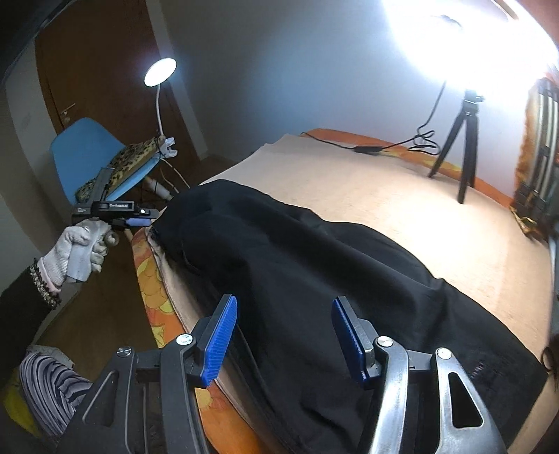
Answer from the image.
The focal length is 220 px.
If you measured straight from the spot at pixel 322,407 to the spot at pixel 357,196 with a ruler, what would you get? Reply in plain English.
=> Straight line: 0.308m.
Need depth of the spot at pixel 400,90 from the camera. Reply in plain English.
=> Approximately 0.344m.
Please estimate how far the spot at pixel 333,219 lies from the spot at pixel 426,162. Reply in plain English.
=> Estimated: 0.288m.
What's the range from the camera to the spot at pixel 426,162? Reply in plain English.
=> 0.373m from the camera.
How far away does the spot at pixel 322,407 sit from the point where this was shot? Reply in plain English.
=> Maybe 0.134m.
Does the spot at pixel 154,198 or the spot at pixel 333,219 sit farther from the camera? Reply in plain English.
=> Farther: the spot at pixel 154,198
